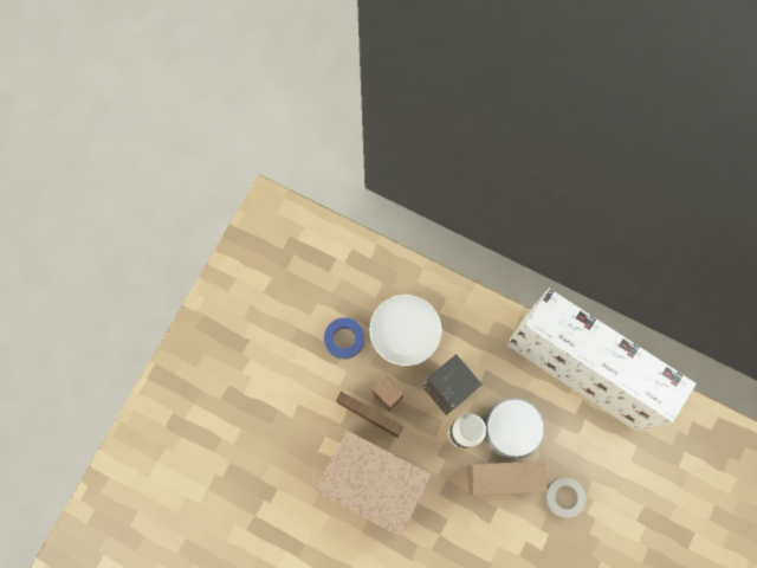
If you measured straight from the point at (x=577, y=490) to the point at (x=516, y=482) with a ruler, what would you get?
10 cm.

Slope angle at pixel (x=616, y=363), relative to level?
0 degrees.

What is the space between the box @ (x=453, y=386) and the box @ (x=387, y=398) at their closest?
3 cm.

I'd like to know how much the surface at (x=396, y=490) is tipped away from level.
0 degrees.

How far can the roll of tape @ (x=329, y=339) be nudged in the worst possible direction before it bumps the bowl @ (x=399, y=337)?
1 cm.

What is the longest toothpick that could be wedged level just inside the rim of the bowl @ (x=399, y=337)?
10 cm.

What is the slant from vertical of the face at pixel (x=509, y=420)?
90 degrees.

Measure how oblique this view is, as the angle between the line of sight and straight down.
13 degrees.

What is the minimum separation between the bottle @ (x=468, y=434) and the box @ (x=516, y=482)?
2 cm.

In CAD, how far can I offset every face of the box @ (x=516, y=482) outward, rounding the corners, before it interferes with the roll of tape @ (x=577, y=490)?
1 cm.

